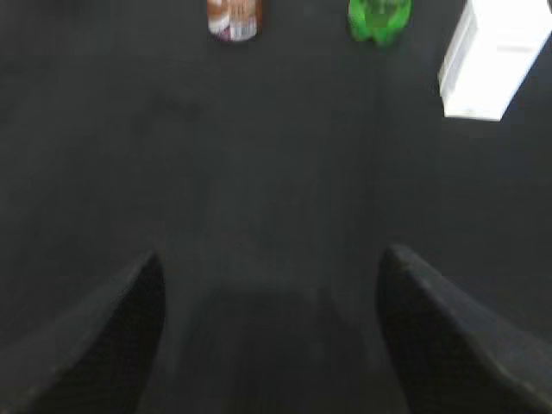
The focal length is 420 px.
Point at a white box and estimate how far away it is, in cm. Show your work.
Location: (496, 56)
Edge pixels: (451, 41), (528, 71)
Apparent size = √((528 - 451)² + (71 - 41)²) = 83 px
Real size ≈ 6.3 cm
Depth = focal length · real size / apparent size = 420 · 6.3 / 83 = 31.9 cm
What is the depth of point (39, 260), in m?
0.29
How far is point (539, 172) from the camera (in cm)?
32.9
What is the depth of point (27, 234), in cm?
29.8
